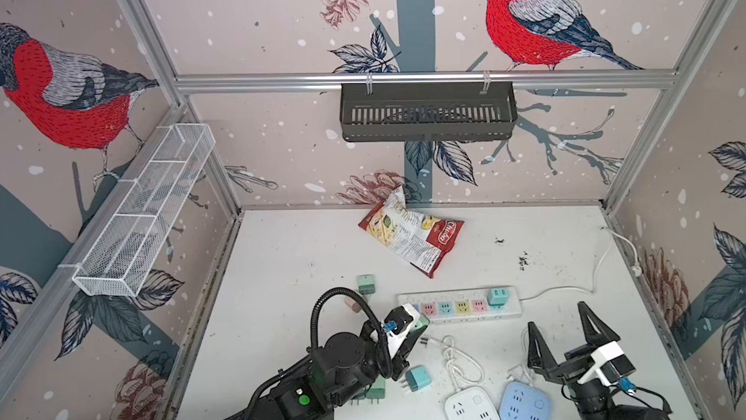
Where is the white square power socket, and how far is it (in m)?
(472, 415), 0.811 m
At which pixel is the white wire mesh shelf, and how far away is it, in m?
(146, 201), 0.815 m
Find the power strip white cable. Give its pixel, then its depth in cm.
(637, 269), 111.3 cm
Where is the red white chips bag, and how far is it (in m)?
(425, 243), 1.082 m
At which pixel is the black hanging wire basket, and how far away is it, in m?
(484, 111), 0.953 m
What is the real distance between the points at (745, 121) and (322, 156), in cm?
95.9
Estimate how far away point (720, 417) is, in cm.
85.8
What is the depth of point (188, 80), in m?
0.945
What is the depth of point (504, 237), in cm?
115.1
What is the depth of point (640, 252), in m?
1.131
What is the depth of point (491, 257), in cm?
111.4
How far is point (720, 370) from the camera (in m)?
0.840
